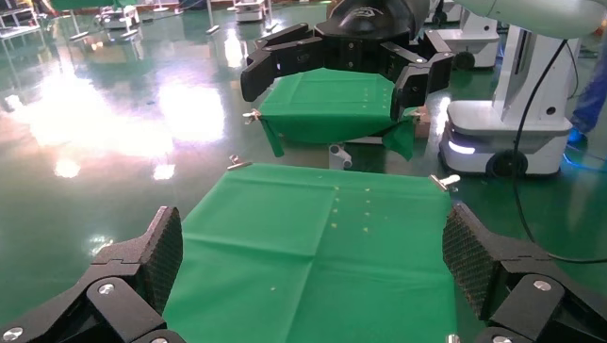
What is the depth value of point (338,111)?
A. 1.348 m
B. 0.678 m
A. 1.348 m
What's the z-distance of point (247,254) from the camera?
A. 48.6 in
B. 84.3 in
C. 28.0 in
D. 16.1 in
C. 28.0 in
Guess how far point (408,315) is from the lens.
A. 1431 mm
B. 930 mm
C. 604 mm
C. 604 mm
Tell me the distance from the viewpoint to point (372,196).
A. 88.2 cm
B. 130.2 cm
A. 88.2 cm
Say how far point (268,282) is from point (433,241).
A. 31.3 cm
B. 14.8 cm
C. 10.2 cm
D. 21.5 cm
A. 31.3 cm
